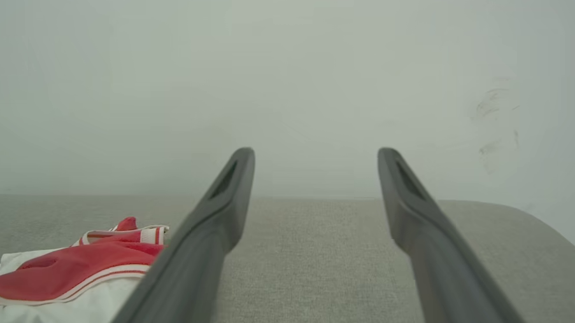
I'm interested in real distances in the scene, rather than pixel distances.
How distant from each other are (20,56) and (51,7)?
0.129 meters

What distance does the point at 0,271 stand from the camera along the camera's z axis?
342mm

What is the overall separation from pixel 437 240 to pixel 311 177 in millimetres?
601

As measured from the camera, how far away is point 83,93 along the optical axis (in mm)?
653

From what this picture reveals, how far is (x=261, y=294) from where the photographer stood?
1.013 feet

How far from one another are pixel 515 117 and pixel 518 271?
0.389 metres

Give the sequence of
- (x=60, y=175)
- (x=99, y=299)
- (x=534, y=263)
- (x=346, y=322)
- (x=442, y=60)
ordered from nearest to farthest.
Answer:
(x=99, y=299), (x=346, y=322), (x=534, y=263), (x=442, y=60), (x=60, y=175)

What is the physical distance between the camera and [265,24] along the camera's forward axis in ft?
1.854

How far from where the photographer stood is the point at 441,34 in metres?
0.537

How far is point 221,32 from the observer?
22.76 inches

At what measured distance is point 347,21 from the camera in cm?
54.7

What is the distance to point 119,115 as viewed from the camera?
0.664 m

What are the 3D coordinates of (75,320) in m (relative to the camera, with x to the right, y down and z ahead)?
(-0.137, 0.103, 0.213)

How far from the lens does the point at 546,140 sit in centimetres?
59.1

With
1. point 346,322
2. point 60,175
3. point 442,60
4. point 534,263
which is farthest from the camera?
point 60,175

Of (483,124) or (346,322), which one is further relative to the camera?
(483,124)

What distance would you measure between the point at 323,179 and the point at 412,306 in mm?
398

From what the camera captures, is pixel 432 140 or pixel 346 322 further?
pixel 432 140

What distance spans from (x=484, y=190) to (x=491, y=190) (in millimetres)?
15

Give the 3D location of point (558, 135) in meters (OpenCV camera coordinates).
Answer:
(0.556, -0.053, 0.584)

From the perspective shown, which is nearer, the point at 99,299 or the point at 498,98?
the point at 99,299

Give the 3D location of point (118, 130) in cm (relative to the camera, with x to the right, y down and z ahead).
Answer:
(-35.7, -6.8, 67.7)

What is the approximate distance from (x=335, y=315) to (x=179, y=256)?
25.2 cm
